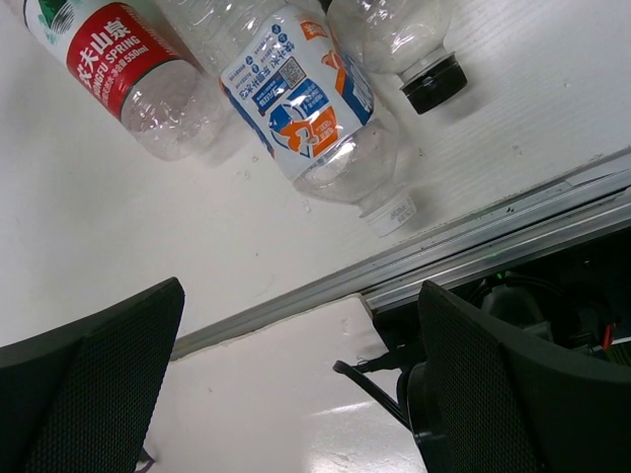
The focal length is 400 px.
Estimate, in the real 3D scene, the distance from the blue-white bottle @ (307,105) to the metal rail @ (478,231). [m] 0.141 m
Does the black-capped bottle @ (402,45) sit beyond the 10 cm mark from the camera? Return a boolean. True
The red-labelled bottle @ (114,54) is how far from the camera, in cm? 24.6 cm
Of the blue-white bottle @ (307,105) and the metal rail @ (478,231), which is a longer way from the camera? The metal rail
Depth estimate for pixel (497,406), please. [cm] 8.0 cm
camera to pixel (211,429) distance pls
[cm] 45.1 cm
